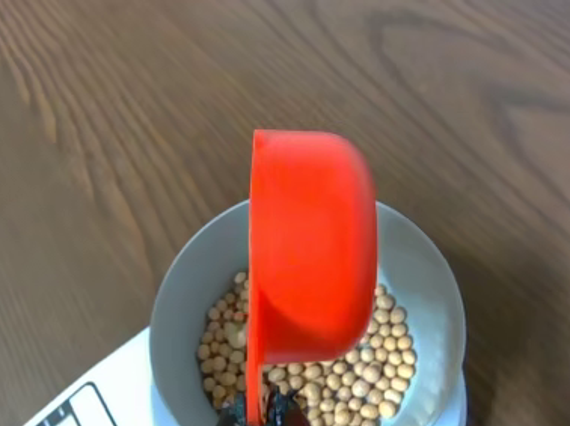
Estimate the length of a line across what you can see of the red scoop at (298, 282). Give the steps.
Physical span ≈ 2.7 cm
Edge pixels: (250, 281), (376, 284)
Span in pixels = √((376 − 250)² + (284 − 281)²) = 126 px
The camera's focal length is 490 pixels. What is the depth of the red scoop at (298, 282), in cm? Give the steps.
Depth = focal length × physical span ÷ span in pixels = 490 × 2.7 ÷ 126 = 10.5 cm
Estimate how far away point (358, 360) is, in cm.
21.4
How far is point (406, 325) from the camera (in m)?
0.217
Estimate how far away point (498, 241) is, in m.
0.272
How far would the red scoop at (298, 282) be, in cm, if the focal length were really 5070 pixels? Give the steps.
Depth = focal length × physical span ÷ span in pixels = 5070 × 2.7 ÷ 126 = 108.6 cm
